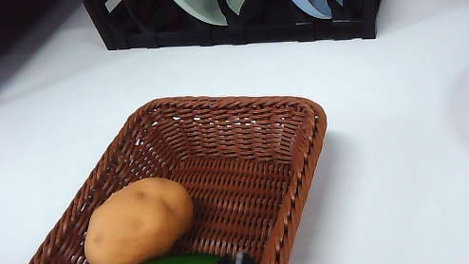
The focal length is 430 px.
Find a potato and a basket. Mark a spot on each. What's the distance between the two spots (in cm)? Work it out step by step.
Potato: pixel (137, 225), depth ≈ 32.9 cm
Basket: pixel (242, 154), depth ≈ 43.1 cm
Difference in the image plane ≈ 10.3 cm
Depth difference = 43.1 - 32.9 = 10.2 cm
Straight-line distance = sqrt(difference in the image plane^2 + depth difference^2) = sqrt(10.3^2 + 10.2^2) = 14.5 cm
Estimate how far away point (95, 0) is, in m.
0.675
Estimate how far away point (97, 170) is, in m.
0.396
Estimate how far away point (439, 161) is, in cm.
38.6
